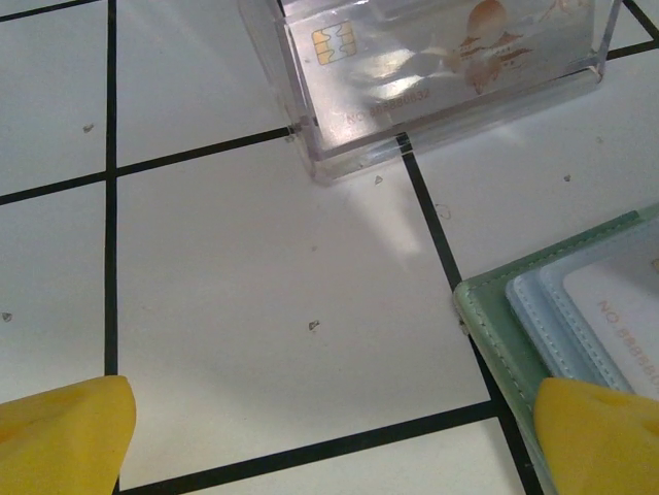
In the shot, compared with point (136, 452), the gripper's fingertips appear higher.
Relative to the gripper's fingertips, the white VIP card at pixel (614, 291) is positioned 7cm to the right, 2cm up and 2cm forward.
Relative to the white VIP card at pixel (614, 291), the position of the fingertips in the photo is lower.
